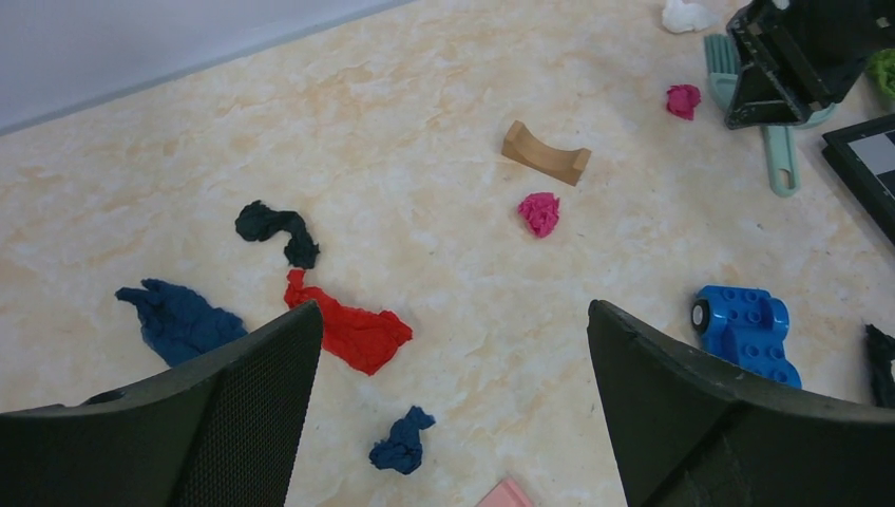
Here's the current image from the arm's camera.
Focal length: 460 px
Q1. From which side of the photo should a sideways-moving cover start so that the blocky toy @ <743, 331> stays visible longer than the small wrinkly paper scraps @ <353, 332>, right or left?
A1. Left.

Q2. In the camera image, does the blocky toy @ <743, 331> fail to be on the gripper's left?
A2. Yes.

